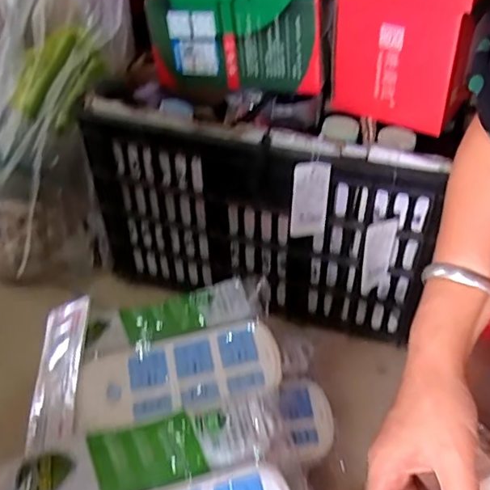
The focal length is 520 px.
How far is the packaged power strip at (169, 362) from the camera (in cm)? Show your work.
Edge pixels: (29, 408), (277, 344)
Physical span ≈ 24.3 cm
Span in pixels = √((277 - 29)² + (408 - 344)²) = 256 px
Depth = focal length × physical span / span in pixels = 520 × 24.3 / 256 = 49.4 cm
